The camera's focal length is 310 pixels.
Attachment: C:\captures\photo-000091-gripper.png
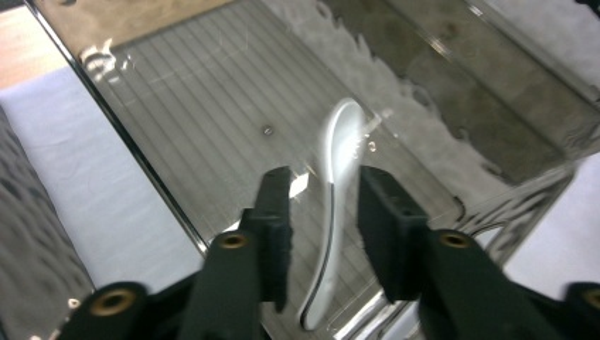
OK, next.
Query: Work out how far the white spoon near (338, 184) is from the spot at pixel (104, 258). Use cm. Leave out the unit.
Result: 14.2
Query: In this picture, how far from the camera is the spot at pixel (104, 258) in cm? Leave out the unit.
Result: 16.6
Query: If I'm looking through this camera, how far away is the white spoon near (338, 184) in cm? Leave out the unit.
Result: 20.2
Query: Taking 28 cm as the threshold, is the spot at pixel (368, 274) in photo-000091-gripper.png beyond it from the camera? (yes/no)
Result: no
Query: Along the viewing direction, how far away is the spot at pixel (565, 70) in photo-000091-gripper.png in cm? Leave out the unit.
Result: 27.7
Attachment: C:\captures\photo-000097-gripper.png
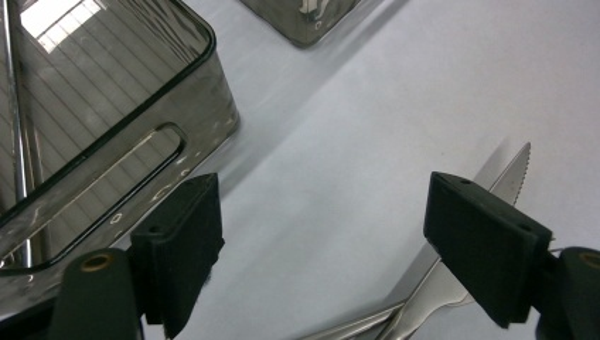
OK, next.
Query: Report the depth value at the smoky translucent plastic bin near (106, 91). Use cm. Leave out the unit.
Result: 18.8
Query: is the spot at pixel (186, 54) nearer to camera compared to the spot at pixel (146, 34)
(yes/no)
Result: yes
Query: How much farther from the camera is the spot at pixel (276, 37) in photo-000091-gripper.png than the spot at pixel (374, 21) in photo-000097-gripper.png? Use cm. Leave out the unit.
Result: 4.0
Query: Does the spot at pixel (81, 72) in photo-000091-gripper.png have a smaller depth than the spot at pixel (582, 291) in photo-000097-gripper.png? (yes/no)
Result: no
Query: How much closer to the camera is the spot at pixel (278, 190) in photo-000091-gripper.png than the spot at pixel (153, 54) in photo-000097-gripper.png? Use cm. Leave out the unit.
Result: 10.4
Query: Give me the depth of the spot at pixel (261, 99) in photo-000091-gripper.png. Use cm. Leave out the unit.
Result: 22.0
